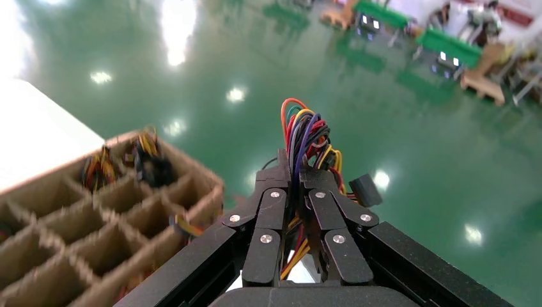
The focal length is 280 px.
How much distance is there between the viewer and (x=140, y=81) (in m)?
1.319

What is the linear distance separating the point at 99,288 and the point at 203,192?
0.897ft

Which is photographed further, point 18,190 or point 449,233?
point 449,233

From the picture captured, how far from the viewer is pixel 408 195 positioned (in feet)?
4.170

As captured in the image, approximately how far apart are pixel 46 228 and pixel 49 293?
0.107m

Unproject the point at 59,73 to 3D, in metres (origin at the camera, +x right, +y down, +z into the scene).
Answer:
(-0.932, -0.363, 1.203)

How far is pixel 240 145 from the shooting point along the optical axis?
1197mm

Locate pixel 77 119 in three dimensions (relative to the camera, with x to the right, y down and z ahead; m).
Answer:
(-0.738, -0.138, 1.041)

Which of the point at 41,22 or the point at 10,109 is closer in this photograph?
the point at 10,109

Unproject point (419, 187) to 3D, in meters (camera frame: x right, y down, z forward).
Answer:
(0.707, 0.147, 1.338)

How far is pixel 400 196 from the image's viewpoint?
124.6cm

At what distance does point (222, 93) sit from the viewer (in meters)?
1.441

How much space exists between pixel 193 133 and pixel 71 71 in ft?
2.092

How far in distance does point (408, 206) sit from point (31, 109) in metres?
1.547

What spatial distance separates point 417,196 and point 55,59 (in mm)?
1775

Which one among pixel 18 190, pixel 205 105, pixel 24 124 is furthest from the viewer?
pixel 205 105

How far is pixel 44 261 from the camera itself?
494 millimetres

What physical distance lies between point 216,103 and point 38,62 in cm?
78.5

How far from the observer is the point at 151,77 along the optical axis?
4.499ft

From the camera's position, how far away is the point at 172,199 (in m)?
0.590

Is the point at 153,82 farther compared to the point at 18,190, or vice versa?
the point at 153,82

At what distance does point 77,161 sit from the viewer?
0.557 metres

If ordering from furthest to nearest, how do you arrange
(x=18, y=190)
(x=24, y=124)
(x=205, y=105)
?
(x=205, y=105)
(x=24, y=124)
(x=18, y=190)
